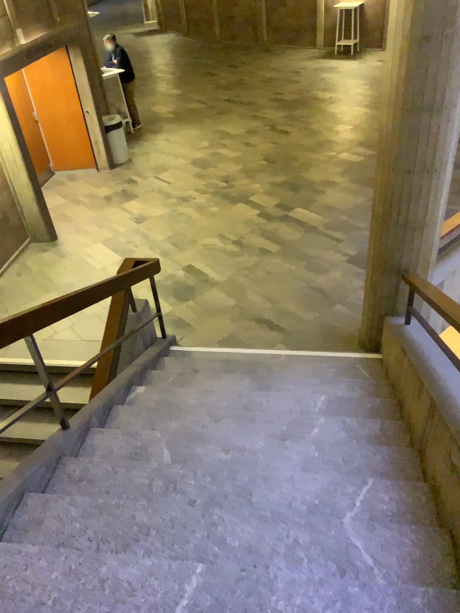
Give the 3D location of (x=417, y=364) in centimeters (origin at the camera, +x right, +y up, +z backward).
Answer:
(115, -39, -311)

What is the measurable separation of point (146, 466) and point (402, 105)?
2.80m

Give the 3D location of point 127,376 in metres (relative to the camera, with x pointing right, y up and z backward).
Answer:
(-0.78, -0.58, -3.91)

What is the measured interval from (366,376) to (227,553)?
2291 mm

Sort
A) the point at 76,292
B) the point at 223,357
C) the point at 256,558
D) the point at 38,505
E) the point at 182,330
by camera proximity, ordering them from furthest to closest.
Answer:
the point at 182,330, the point at 223,357, the point at 76,292, the point at 38,505, the point at 256,558

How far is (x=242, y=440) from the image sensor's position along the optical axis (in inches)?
118

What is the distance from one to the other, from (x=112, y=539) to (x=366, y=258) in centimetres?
293

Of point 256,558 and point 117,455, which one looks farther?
point 117,455

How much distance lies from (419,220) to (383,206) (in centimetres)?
29

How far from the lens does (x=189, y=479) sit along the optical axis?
260cm

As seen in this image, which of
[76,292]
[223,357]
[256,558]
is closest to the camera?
[256,558]

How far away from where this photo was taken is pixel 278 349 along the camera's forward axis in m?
4.68

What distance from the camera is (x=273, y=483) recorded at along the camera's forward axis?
2.54m

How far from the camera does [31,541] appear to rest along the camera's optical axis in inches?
85.0

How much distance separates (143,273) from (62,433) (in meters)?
1.37

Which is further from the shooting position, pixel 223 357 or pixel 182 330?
pixel 182 330

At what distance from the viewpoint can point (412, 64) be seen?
3.26m

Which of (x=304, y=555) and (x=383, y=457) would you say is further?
(x=383, y=457)

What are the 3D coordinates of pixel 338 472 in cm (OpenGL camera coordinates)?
(56, -89, -263)

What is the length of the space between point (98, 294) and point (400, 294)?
238 cm

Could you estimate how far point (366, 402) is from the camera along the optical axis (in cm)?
353

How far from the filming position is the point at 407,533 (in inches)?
85.2

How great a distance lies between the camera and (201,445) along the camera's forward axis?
2.95 m
